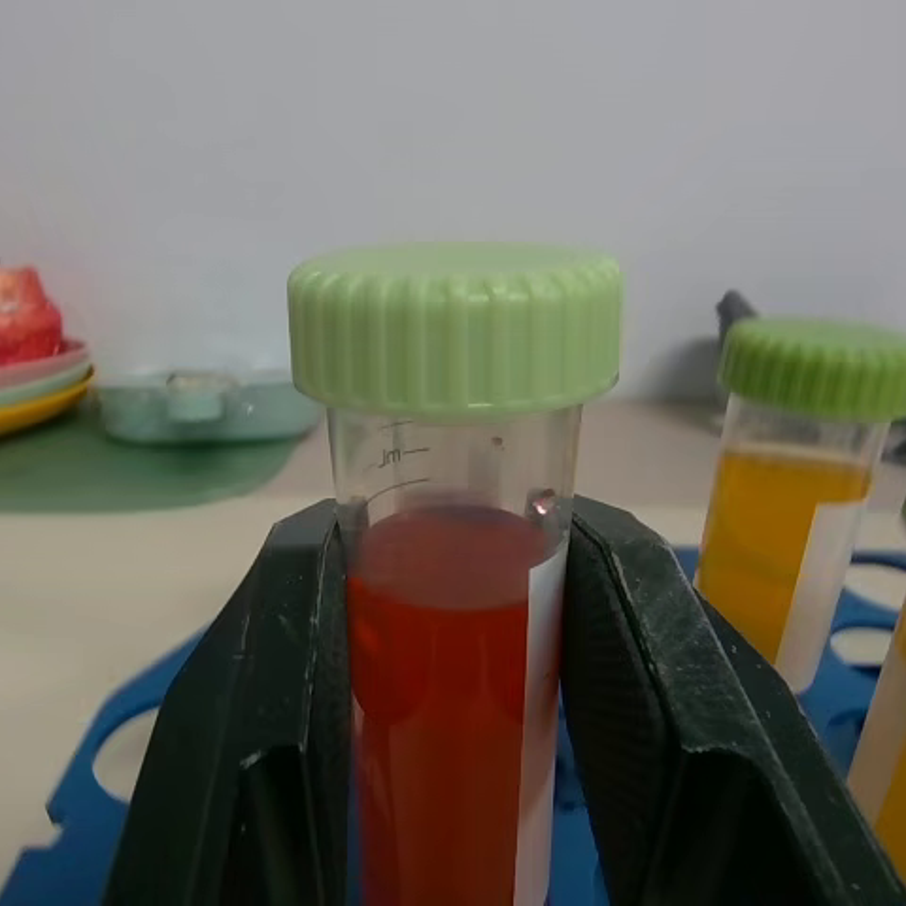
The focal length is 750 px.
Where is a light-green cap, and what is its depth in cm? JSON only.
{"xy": [446, 331], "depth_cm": 6.6}
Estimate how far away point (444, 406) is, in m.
0.068
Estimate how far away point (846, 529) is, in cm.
15.3
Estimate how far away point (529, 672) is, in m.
0.081
